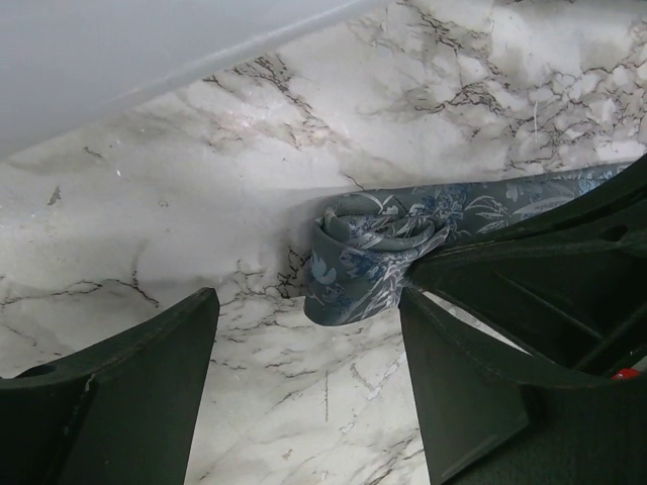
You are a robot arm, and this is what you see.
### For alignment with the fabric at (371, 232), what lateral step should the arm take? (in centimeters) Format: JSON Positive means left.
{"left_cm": -2.5}

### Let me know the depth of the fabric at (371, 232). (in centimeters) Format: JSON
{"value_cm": 16.6}

